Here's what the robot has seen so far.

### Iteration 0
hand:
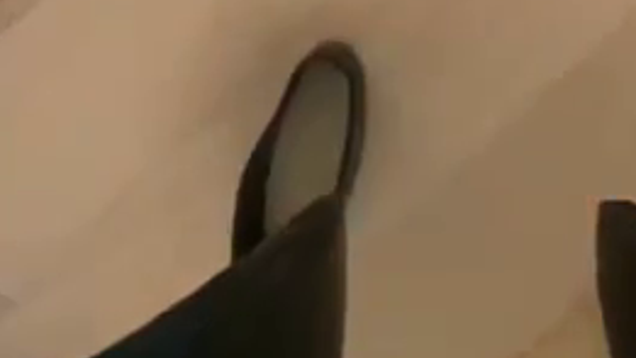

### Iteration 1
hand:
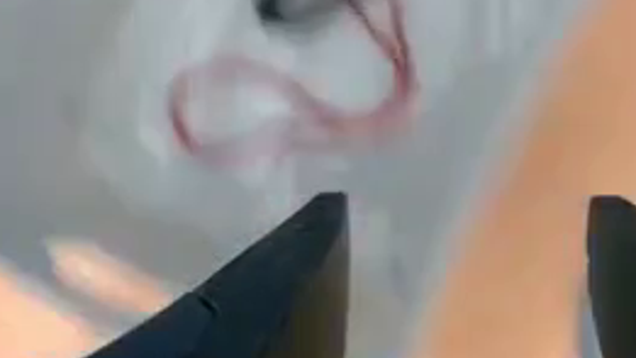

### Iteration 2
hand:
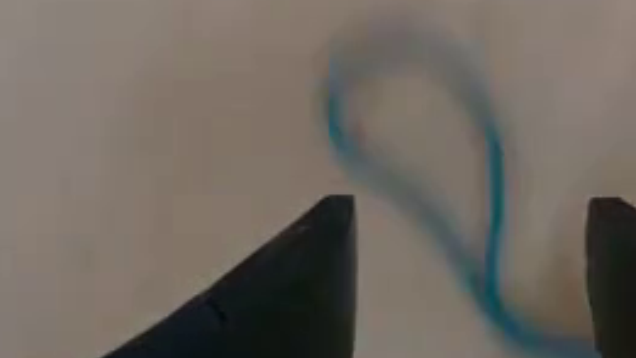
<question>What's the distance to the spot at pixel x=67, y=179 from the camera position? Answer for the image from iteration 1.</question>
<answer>Depth: 26.9 centimeters.</answer>
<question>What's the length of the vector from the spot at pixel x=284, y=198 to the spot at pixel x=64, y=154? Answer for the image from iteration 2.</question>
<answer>About 4.7 centimeters, straight-line.</answer>
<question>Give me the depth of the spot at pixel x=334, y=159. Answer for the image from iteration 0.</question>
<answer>I'd say 18.3 centimeters.</answer>
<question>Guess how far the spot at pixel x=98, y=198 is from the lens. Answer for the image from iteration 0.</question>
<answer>The camera is 19.2 centimeters from the spot at pixel x=98, y=198.</answer>
